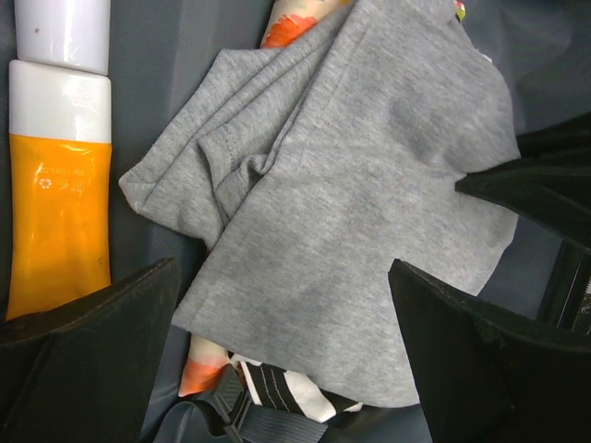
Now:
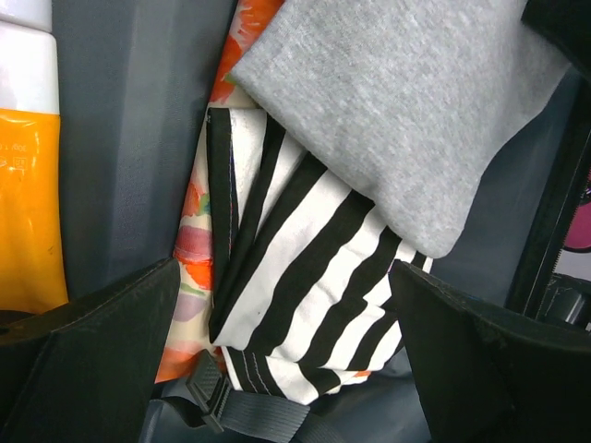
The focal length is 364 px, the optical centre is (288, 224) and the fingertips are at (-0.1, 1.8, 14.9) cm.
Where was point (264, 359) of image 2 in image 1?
[282, 375]
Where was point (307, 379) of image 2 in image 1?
[325, 396]
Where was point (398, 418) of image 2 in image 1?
[424, 433]
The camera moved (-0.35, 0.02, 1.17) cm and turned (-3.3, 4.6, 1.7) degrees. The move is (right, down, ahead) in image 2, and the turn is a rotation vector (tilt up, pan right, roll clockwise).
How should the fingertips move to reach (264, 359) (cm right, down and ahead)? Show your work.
In image 1: (282, 375)
Lens distortion: small
With the camera's turn undone = (282, 375) rotated by (3.3, -4.6, -1.7) degrees = (257, 352)
Parallax in x = 257 − 264 = -7 px, too small to triangulate
Depth ≈ 20.6 cm
Right of the camera = (x − centre x) × depth / focal length = (264 − 288) × 20.6 / 364 = -1.4 cm
Down from the camera = (y − centre y) × depth / focal length = (359 − 224) × 20.6 / 364 = 7.6 cm
Offset = (right, down, depth) − fingertips = (-1.4, 7.6, 20.6) − (-0.1, 1.8, 14.9) = (-1.3, 5.8, 5.7) cm
Between the fingers? no
